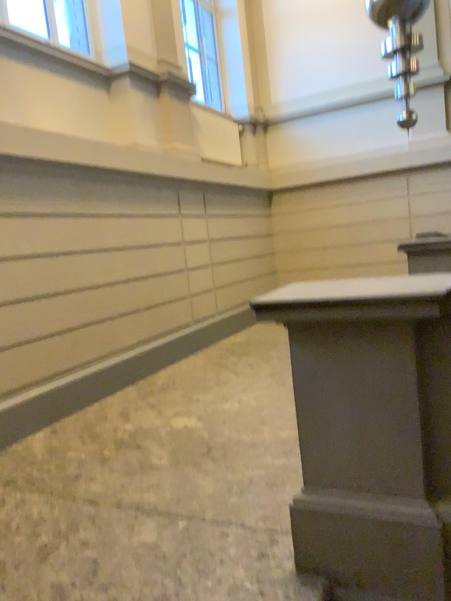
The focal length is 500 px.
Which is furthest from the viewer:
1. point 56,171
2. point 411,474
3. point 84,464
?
point 56,171

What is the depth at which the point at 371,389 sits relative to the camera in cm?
159

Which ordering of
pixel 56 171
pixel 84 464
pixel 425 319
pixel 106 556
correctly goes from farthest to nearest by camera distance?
pixel 56 171 → pixel 84 464 → pixel 106 556 → pixel 425 319

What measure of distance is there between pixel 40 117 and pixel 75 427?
259 centimetres

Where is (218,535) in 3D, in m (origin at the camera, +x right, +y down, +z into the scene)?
(-0.02, 0.98, 2.02)

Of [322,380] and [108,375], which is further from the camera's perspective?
[108,375]

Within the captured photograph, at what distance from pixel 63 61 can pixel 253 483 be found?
4093 mm

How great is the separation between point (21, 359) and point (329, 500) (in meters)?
2.57

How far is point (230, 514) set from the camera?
2.17 meters

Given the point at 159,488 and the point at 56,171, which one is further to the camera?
the point at 56,171

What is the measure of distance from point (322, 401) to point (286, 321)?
30 centimetres

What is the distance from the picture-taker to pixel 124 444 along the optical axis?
3.10 metres

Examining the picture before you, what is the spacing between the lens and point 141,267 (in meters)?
4.86

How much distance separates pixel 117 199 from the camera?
4.60 meters

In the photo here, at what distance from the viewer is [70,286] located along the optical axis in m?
3.97

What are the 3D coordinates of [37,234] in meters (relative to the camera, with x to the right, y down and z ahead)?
(-1.38, -0.44, 3.69)

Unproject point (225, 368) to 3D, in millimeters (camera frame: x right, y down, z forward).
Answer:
(10, 708, 4734)

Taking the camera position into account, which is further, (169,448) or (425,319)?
(169,448)

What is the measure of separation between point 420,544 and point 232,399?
7.45 feet

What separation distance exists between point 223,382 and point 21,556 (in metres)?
2.38

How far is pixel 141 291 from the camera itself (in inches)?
191

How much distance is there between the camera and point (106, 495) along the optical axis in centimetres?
247

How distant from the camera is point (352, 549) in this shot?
1648mm
